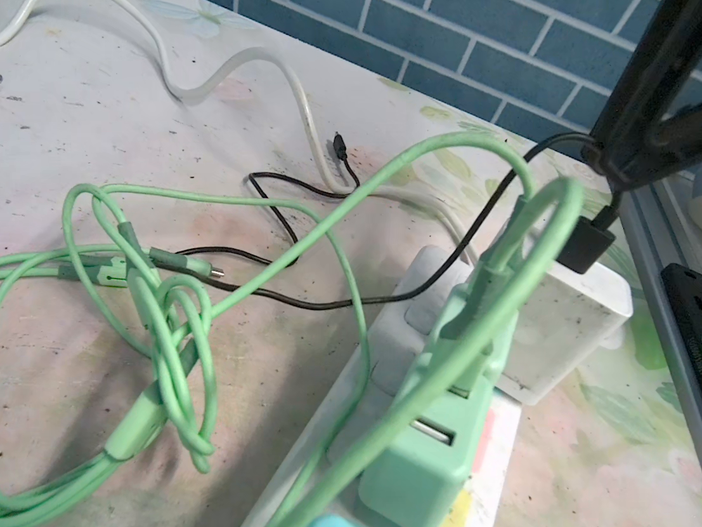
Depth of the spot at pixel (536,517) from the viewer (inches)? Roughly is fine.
The spot at pixel (536,517) sits about 8 inches away.
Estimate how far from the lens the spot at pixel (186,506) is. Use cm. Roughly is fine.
15 centimeters, roughly.
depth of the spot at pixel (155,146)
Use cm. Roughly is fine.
That's 29 centimeters.
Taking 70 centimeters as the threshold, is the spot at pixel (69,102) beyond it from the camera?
No.
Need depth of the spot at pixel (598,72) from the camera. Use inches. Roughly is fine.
Estimated at 21 inches.
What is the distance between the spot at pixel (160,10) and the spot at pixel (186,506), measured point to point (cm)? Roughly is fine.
Best guess: 45 centimeters.
